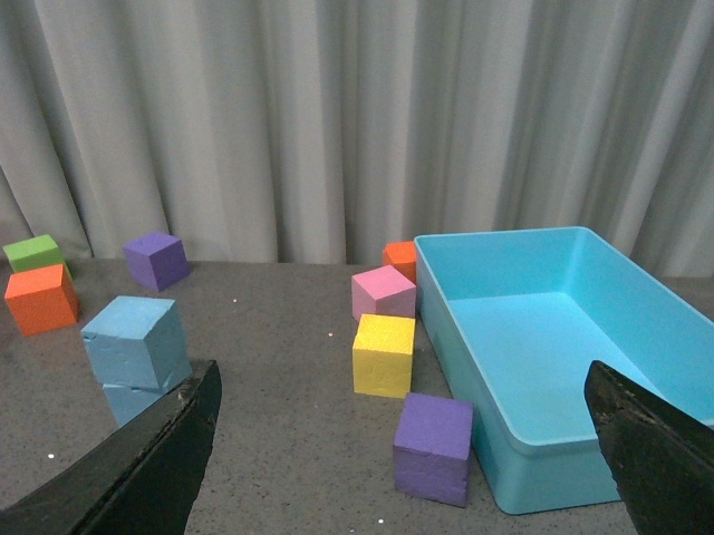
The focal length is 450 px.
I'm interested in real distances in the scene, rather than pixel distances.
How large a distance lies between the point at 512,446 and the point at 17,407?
1.596 feet

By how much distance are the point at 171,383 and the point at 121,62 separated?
1.423ft

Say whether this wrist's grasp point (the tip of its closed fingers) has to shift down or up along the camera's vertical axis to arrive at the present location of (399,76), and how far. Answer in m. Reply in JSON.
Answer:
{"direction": "up", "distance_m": 0.285}

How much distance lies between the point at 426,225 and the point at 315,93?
27.3 centimetres

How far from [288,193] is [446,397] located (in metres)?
0.398

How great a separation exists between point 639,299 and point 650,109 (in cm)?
29.7

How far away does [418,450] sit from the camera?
0.337 metres

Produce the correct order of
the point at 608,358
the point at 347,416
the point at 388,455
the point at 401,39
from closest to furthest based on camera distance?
the point at 388,455
the point at 347,416
the point at 608,358
the point at 401,39

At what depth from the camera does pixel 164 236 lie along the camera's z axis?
2.174ft

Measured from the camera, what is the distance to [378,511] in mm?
358

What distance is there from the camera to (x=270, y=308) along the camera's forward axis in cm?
60.7

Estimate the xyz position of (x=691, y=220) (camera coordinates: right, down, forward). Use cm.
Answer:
(49.6, -7.9, 65.3)

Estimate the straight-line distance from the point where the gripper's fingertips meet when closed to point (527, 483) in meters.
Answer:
0.284

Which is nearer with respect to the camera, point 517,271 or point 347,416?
point 347,416

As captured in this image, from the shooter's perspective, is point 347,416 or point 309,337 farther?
point 309,337

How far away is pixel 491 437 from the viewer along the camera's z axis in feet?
1.145

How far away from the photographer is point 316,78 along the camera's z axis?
1.903 feet

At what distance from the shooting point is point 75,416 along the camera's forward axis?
0.447 m

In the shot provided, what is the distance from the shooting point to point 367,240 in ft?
2.432

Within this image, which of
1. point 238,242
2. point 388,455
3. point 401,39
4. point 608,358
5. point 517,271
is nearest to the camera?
point 388,455

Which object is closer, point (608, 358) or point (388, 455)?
point (388, 455)

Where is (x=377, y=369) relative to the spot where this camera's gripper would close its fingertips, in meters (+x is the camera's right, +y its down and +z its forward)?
(0.012, 0.074, 0.346)

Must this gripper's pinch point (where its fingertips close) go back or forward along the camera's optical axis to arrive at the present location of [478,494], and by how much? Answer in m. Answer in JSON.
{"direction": "forward", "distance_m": 0.268}

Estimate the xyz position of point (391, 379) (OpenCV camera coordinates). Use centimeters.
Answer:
(3.4, 10.8, 45.0)

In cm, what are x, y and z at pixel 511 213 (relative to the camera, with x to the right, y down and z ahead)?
(24.4, -9.4, 70.2)

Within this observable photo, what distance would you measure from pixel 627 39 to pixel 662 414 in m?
0.646

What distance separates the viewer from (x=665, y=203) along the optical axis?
2.220ft
